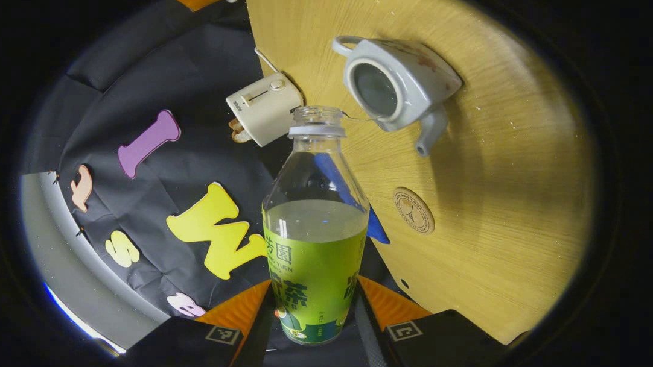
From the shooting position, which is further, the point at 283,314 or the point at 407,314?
the point at 283,314

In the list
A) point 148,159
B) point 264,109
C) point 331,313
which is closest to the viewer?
point 331,313

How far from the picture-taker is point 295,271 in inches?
3.31

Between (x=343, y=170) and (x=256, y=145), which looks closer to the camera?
(x=343, y=170)

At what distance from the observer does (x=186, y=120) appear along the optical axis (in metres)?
0.476

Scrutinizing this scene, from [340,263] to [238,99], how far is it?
0.377 metres

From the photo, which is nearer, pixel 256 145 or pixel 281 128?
pixel 281 128

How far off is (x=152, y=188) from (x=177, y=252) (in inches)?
11.55

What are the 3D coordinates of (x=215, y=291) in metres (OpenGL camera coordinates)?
(-0.444, -0.491, -0.569)

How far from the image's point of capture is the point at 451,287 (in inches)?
11.39

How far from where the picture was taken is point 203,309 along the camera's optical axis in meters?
0.547

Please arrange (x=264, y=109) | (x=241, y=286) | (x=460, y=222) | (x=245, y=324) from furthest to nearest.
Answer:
(x=241, y=286) > (x=264, y=109) > (x=460, y=222) > (x=245, y=324)

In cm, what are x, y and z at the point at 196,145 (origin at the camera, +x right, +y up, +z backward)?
(-40.2, 14.8, -49.7)

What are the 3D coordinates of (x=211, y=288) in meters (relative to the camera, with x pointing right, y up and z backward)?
(-0.459, -0.474, -0.565)

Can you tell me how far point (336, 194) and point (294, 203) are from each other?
19 millimetres

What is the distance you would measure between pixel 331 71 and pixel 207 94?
1.574 ft

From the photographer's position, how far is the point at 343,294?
9.5 cm

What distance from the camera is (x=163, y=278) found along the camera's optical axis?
51.2 centimetres

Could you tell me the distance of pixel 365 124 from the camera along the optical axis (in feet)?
0.984

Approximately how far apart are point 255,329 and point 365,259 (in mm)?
678

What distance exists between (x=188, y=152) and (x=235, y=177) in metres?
0.188

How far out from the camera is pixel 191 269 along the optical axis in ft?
1.788

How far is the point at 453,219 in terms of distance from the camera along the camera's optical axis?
223mm
